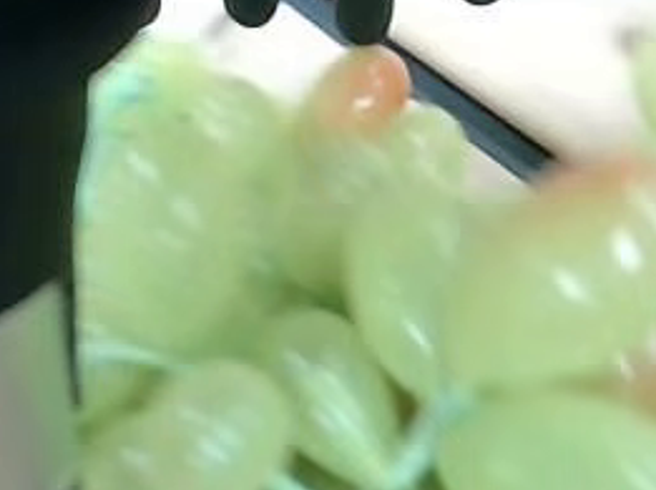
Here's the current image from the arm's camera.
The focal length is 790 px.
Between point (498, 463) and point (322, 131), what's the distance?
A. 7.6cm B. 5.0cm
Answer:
A
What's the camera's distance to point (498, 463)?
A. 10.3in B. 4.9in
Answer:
B
